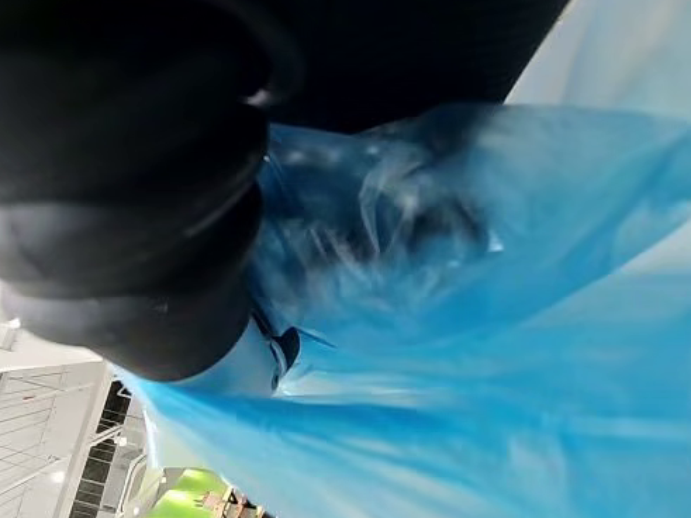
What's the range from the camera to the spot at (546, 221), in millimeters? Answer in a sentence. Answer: The z-distance from the camera to the spot at (546, 221) is 118 millimeters.
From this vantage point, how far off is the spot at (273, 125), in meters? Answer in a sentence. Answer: The distance between the lens and the spot at (273, 125) is 0.082 meters.
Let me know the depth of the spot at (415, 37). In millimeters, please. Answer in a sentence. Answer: Along the camera's viewing axis, the spot at (415, 37) is 65 millimeters out.
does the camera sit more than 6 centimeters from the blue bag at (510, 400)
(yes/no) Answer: Yes.
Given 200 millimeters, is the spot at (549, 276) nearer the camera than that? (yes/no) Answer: Yes.
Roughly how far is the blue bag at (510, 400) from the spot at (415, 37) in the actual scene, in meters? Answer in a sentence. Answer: The spot at (415, 37) lies at a distance from the blue bag at (510, 400) of about 0.094 meters.
